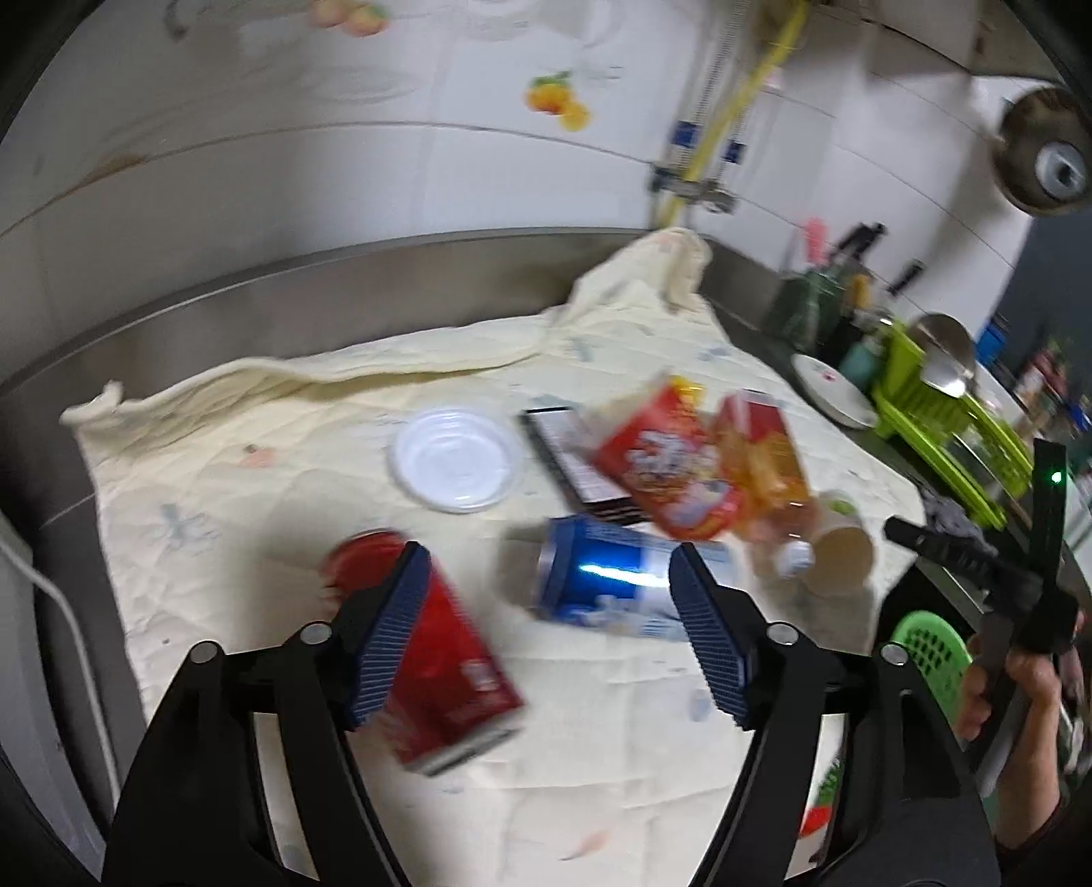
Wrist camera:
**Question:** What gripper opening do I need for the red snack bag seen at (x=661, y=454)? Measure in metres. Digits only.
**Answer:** 0.068

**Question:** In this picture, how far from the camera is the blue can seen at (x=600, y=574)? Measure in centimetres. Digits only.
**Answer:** 20.0

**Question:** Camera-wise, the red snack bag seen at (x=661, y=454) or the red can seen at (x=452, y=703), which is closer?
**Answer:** red can

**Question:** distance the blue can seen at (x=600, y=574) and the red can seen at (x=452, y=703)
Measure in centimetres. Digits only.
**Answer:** 9.6

